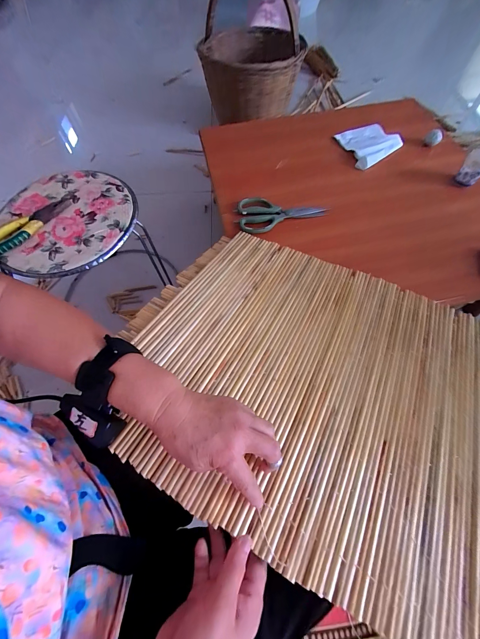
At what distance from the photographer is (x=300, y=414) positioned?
356mm

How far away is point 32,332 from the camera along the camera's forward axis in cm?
25.9

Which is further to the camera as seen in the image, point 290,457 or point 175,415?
point 290,457

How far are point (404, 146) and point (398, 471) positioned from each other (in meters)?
0.833

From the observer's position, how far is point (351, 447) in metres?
0.335

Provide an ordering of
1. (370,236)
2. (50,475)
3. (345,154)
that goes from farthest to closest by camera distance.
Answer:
(345,154) > (370,236) > (50,475)

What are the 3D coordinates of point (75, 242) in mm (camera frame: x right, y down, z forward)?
(-314, -147, 509)

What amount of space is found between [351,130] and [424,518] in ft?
3.047

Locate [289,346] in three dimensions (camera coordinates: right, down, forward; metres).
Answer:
(0.078, 0.042, 0.420)

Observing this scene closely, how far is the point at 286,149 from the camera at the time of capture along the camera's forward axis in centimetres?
74.0

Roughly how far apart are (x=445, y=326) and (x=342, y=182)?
43.4 centimetres

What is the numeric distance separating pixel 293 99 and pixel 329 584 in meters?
1.931

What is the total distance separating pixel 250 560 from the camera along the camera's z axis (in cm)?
26.8

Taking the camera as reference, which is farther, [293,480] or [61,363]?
[293,480]

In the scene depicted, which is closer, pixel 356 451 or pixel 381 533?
pixel 381 533

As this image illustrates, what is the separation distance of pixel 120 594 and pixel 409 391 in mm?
420

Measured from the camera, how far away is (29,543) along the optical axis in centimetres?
19.4

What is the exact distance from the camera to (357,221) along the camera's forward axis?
1.996ft

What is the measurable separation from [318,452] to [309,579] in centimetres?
11.6

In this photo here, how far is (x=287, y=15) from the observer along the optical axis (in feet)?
5.571

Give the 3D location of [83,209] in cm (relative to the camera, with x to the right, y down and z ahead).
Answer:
(-32.1, -22.6, 55.1)

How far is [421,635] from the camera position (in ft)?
0.796

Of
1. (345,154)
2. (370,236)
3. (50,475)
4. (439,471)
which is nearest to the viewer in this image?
(50,475)
